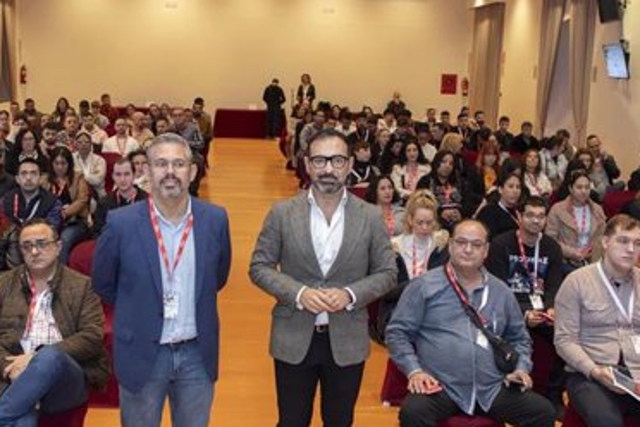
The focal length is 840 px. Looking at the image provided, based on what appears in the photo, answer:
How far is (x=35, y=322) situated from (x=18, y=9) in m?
18.4

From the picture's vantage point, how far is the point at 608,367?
3.89 m

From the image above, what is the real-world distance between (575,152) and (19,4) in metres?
15.1

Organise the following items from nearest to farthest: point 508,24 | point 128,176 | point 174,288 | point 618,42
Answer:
point 174,288 → point 128,176 → point 618,42 → point 508,24

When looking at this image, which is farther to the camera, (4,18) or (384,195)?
(4,18)

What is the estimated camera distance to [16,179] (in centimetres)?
631

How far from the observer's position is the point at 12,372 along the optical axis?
138 inches

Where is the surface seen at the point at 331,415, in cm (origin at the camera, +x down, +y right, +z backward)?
(83, 5, -344)

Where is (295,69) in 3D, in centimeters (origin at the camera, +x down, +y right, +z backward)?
(-373, -65, -2185)

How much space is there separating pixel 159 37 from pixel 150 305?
62.4ft

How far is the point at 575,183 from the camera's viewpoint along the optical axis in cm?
622

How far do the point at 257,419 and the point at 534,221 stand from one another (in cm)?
198

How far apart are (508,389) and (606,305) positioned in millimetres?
634

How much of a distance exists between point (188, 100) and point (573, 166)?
14.2m

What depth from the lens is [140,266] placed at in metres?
3.14

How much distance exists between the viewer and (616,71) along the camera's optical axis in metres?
11.7

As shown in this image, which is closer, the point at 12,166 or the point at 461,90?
the point at 12,166

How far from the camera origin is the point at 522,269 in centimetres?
507

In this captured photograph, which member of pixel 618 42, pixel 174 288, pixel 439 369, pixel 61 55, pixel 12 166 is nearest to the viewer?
pixel 174 288

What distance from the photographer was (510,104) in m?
17.2

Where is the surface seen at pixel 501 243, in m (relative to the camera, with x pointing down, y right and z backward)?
(0.18, 1.10, -5.11)

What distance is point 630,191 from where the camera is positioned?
8163 mm

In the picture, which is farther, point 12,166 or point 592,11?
point 592,11
